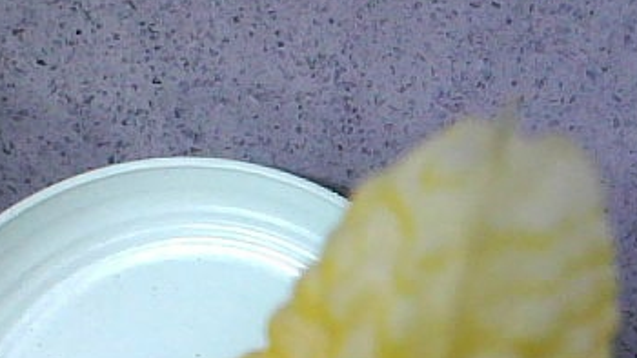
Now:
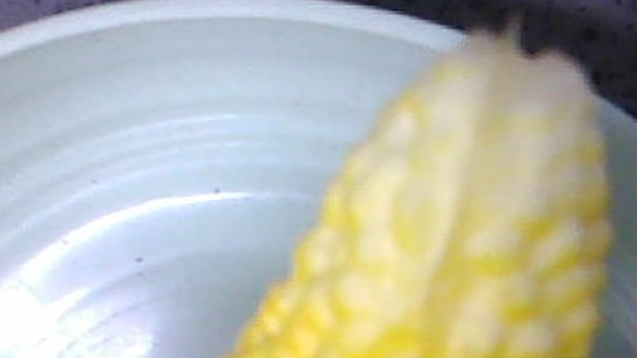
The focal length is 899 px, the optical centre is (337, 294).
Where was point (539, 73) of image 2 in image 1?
moved
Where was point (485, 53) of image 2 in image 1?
moved
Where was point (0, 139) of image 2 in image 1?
[74, 238]
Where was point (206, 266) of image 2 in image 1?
[165, 308]
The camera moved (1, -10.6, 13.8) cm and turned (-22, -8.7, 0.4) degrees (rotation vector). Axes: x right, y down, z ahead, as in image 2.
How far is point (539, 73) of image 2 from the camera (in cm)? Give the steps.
In image 1: it moved, so can't triangulate
Depth ≈ 8.1 cm
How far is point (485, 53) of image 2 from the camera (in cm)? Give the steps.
In image 1: it moved, so can't triangulate
Depth ≈ 8.3 cm
